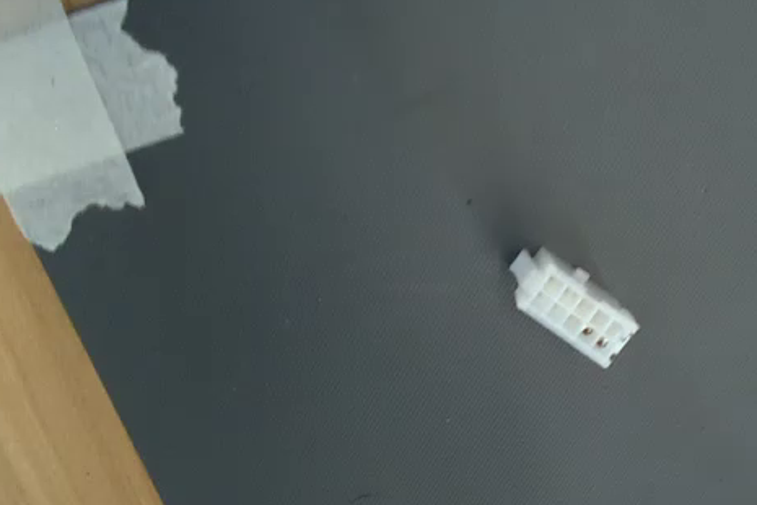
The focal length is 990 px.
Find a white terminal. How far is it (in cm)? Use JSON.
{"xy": [557, 294], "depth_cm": 21.2}
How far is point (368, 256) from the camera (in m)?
0.23
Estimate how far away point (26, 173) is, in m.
0.22
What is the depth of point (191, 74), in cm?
21.8
